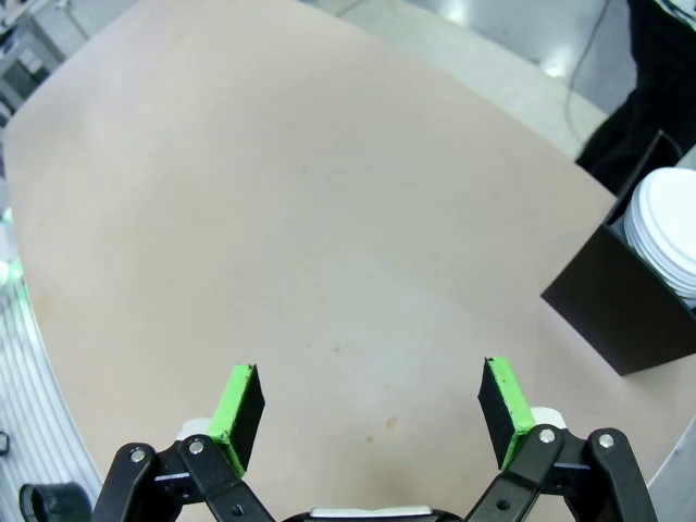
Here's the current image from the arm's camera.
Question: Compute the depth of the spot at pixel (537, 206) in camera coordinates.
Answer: Around 35.3 cm

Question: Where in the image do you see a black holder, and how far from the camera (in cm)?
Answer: (636, 299), 20.8 cm

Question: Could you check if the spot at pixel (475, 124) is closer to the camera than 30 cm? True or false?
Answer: False

